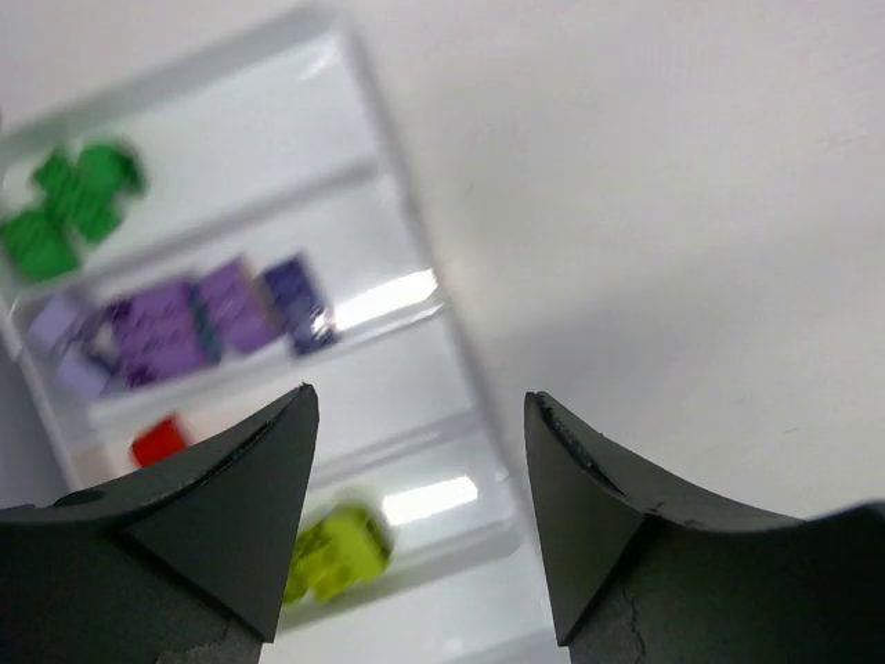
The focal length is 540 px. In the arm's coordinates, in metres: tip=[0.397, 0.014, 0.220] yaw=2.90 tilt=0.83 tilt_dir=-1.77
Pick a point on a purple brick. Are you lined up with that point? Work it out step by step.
Purple brick: at (238, 314)
Spot straight below the gripper: (448, 344)
Error right in the picture ≈ -0.136 m
Error up in the picture ≈ 0.018 m
Picture right, in the arm's axes = (cos(yaw), sin(yaw)) = (cos(2.90), sin(2.90)) = (-0.971, 0.239)
Picture up, in the arm's axes = (-sin(yaw), cos(yaw)) = (-0.239, -0.971)
Move = error right · picture right + error up · picture up = -0.136 · (-0.971, 0.239) + 0.018 · (-0.239, -0.971) = (0.128, -0.050) m
Goal = tip + move = (0.397, 0.014) + (0.128, -0.050) = (0.525, -0.036) m
Length of the move = √(0.128² + (-0.050)²) = 0.137 m
Lined up (within 0.02 m)? 0.137 ≥ 0.02, so no
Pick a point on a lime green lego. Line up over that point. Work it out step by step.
Lime green lego: at (342, 552)
Spot straight below the gripper: (448, 344)
Error right in the picture ≈ -0.067 m
Error up in the picture ≈ -0.135 m
Picture right, in the arm's axes = (cos(yaw), sin(yaw)) = (cos(2.90), sin(2.90)) = (-0.971, 0.239)
Picture up, in the arm's axes = (-sin(yaw), cos(yaw)) = (-0.239, -0.971)
Move = error right · picture right + error up · picture up = -0.067 · (-0.971, 0.239) + (-0.135) · (-0.239, -0.971) = (0.097, 0.115) m
Goal = tip + move = (0.397, 0.014) + (0.097, 0.115) = (0.494, 0.129) m
Length of the move = √(0.097² + 0.115²) = 0.150 m
Already lined up (within 0.02 m)? 0.150 ≥ 0.02, so no
